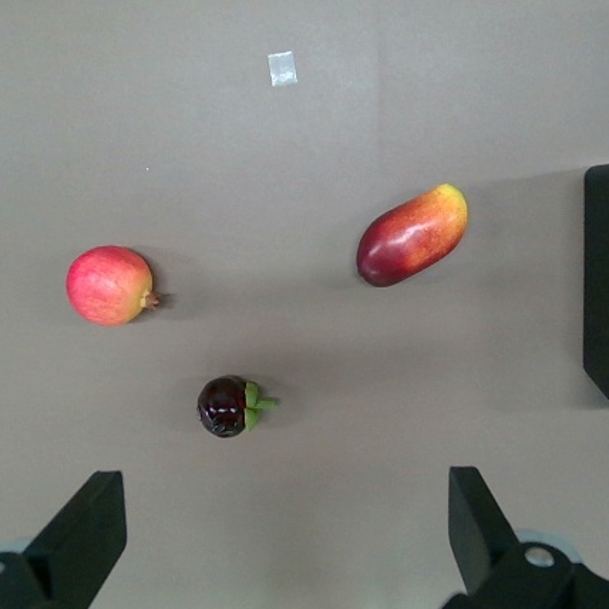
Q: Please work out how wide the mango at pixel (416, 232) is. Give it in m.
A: Measured across, the mango at pixel (416, 232) comes to 0.062 m.
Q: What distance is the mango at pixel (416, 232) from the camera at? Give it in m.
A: The mango at pixel (416, 232) appears at a camera distance of 0.501 m.
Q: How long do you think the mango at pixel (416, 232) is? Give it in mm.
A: The real-world length of the mango at pixel (416, 232) comes to approximately 114 mm.
